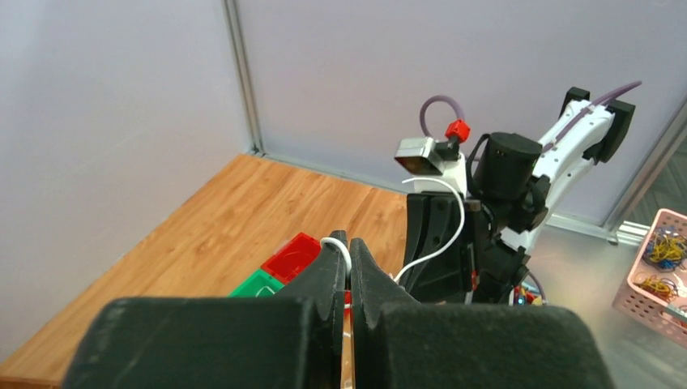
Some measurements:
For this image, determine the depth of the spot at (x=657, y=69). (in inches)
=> ~25.4in
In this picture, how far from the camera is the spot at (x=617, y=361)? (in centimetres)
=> ~61.2cm
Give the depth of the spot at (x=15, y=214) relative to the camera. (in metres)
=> ~0.578m
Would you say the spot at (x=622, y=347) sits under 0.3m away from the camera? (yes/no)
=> no
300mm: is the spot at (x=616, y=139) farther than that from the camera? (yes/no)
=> yes
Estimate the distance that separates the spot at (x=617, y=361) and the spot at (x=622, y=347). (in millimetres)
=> ~34mm
